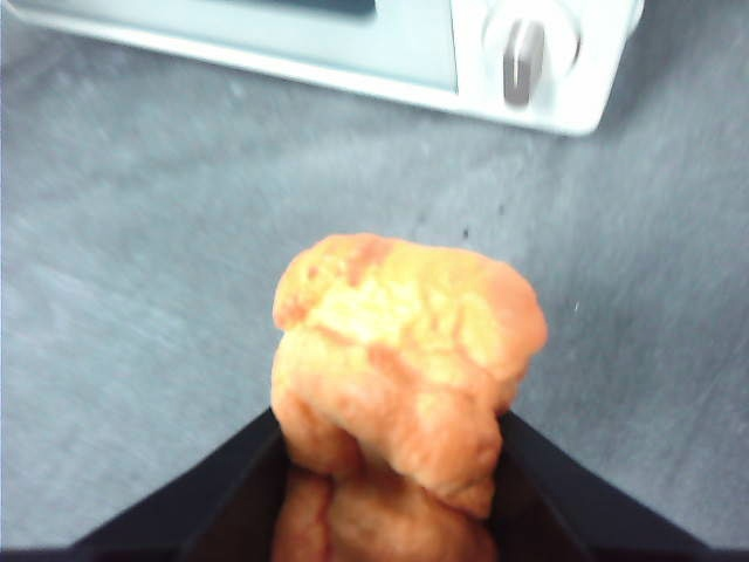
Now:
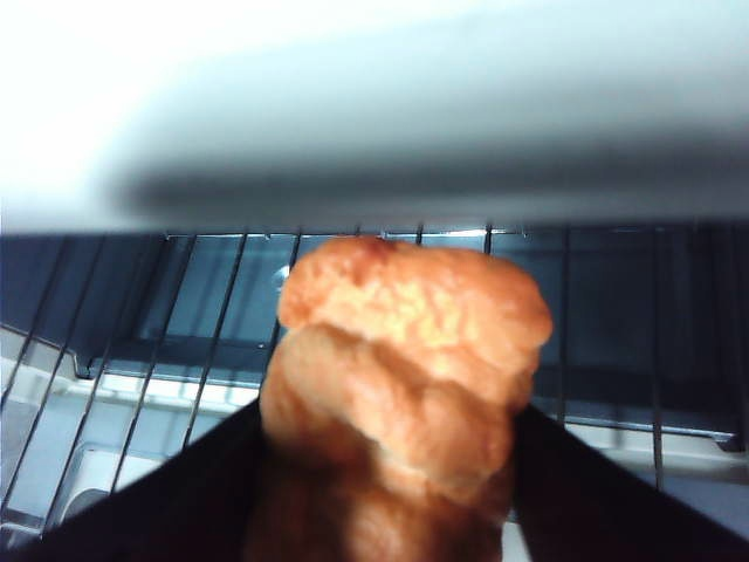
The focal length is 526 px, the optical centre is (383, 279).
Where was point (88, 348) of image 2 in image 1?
out of view
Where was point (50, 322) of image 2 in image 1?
out of view
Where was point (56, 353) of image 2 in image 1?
out of view
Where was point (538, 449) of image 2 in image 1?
on the gripper
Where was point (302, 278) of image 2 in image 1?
moved
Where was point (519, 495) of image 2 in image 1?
on the gripper
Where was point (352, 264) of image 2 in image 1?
moved
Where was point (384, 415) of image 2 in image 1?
moved
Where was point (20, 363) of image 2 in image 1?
out of view
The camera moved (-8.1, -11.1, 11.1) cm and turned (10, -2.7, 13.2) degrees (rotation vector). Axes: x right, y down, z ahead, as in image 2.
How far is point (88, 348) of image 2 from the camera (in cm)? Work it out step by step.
Match in image 1: out of view, so can't triangulate
Depth by eye ≈ 24.8 cm
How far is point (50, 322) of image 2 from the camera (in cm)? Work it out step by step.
Match in image 1: out of view, so can't triangulate
Depth by eye ≈ 23.4 cm
